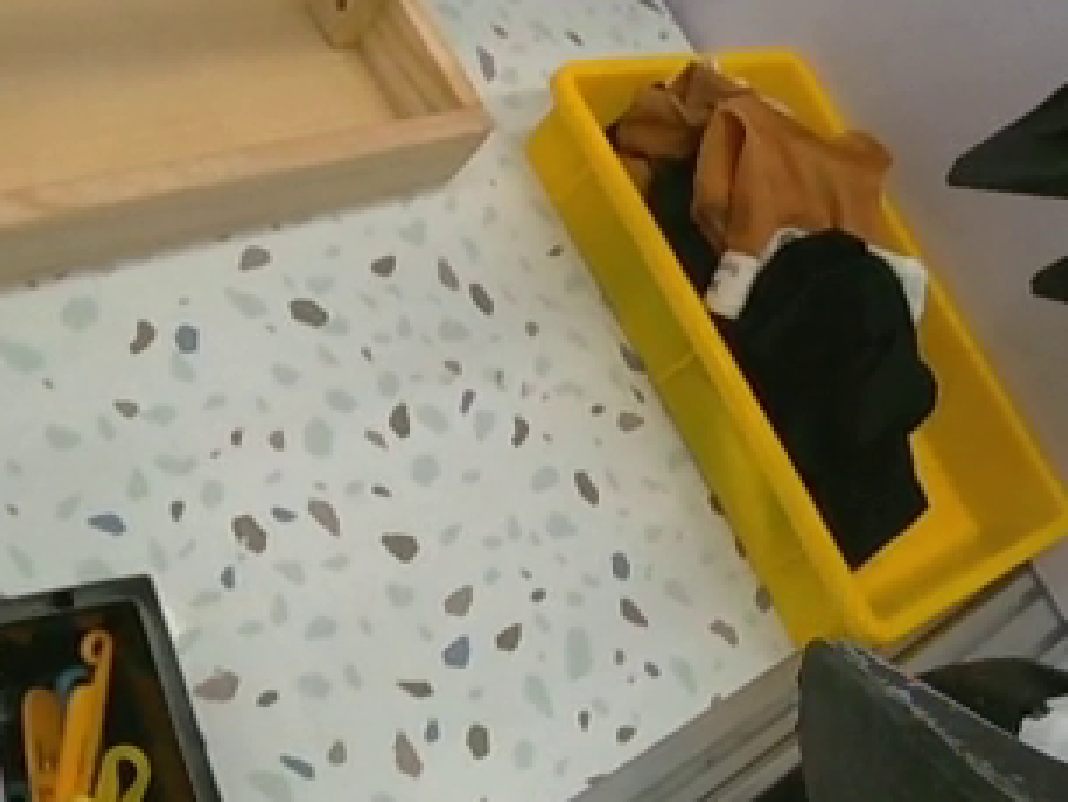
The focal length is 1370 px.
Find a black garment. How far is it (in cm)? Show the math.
Position in the image: (821, 337)
Edges: (781, 251), (921, 514)
Apparent size = √((921 − 781)² + (514 − 251)²) = 298 px
True size ≈ 17.6 cm
Depth = focal length × true size ÷ apparent size = 1370 × 17.6 ÷ 298 = 80.9 cm
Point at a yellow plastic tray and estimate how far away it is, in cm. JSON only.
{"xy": [999, 509], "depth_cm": 90.5}
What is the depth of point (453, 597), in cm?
65.4
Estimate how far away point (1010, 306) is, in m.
0.89
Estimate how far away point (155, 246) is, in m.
0.64
